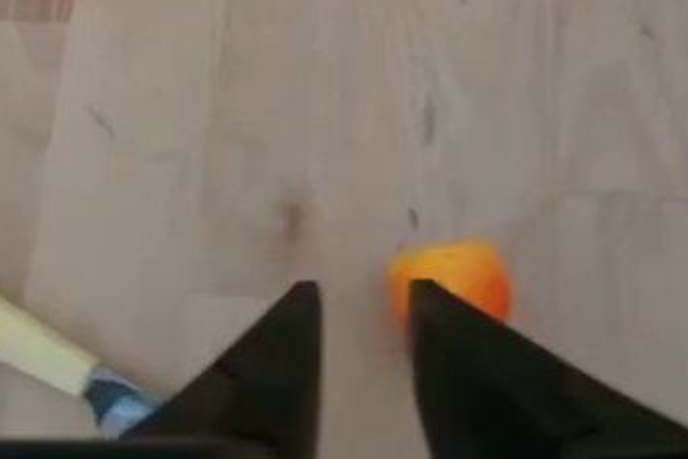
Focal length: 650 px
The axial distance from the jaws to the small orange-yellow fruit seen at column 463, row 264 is 4.1 cm.
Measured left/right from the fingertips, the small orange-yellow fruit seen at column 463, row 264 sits 2.8 cm right.
